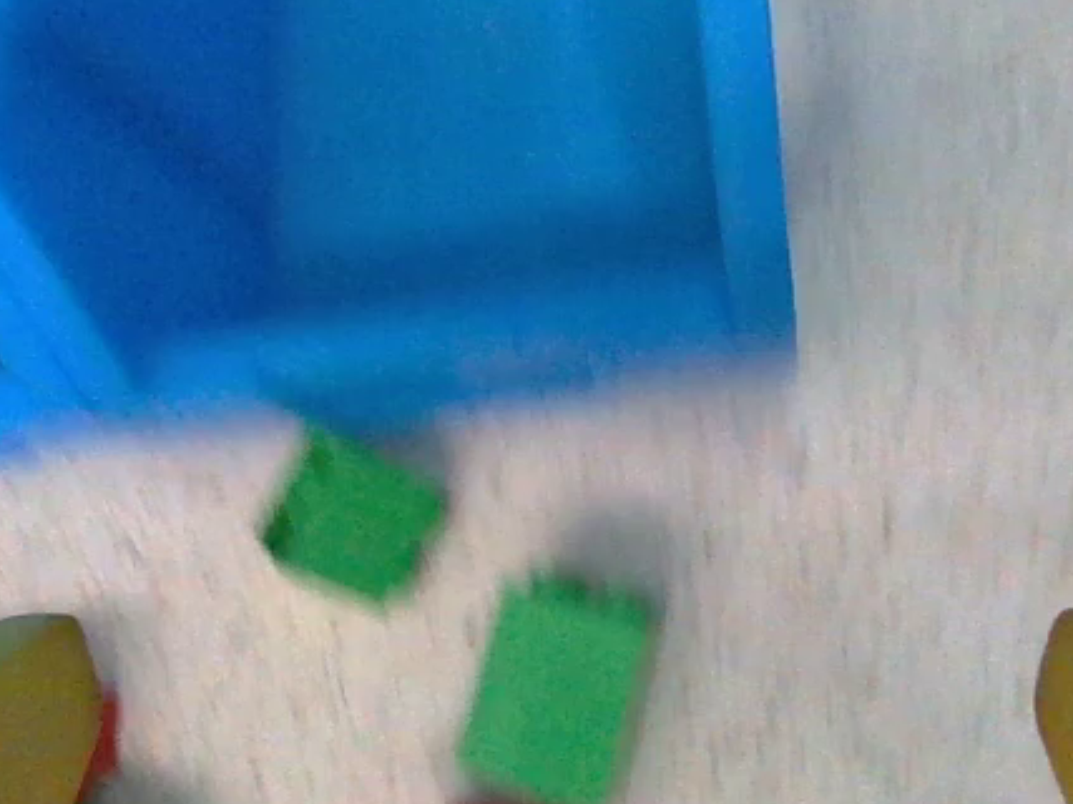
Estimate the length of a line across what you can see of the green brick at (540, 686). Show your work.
Real span ≈ 3.2 cm
Opposite edges: (481, 670), (636, 714)
Apparent span = √((636 − 481)² + (714 − 670)²) = 161 px
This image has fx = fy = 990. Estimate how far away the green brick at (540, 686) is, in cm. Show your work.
Distance from the camera = focal length × real span / apparent span = 990 × 3.2 / 161 = 19.7 cm
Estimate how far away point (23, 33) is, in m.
0.196
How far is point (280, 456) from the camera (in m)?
0.264
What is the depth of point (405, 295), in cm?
26.8
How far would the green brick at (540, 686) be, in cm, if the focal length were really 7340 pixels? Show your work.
Distance from the camera = focal length × real span / apparent span = 7340 × 3.2 / 161 = 145.9 cm
